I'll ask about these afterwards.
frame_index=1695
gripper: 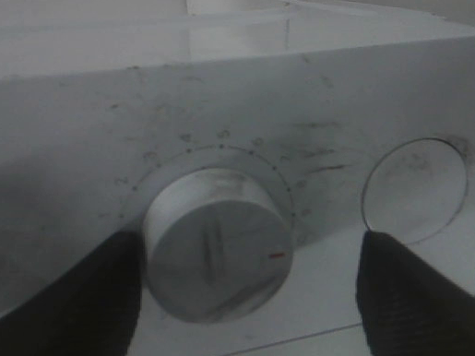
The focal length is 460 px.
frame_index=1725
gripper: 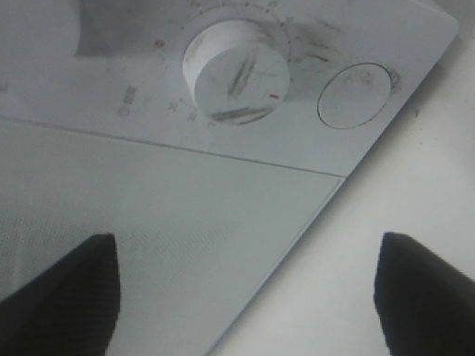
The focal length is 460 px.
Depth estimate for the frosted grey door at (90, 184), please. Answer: About 19.9 centimeters from the camera.
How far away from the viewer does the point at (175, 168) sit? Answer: Around 20.5 centimeters.
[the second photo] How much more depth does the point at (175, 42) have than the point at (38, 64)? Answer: Looks like 2.4 centimeters.
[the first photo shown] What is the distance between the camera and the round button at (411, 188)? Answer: I'd say 13.8 centimeters.
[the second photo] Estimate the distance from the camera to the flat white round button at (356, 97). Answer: Approximately 20.2 centimeters.
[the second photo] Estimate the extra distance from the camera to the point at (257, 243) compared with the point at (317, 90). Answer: Around 7.1 centimeters, I think.
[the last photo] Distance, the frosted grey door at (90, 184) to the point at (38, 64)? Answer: I'd say 7.2 centimeters.
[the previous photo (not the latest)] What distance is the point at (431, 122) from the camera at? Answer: Maybe 13.0 centimeters.
